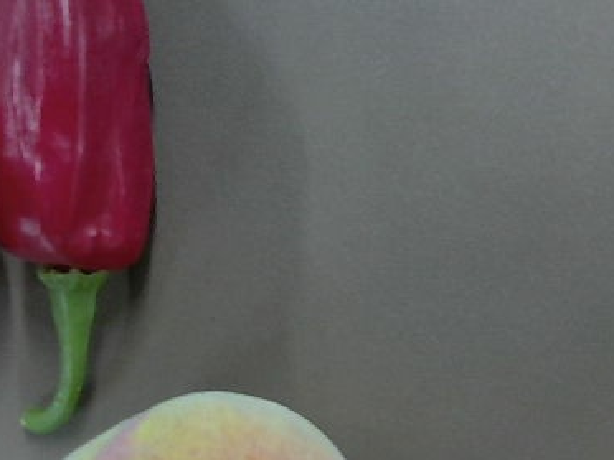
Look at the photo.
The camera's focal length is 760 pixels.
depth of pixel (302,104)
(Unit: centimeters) 21.1
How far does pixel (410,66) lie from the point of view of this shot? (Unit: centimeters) 20.8
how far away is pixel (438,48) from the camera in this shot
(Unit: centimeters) 20.8
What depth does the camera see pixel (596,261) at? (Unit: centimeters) 19.8
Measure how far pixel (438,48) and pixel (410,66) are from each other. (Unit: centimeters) 0.9
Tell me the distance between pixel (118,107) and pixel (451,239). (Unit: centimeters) 9.2
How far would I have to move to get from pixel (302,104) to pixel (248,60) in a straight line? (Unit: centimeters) 2.0
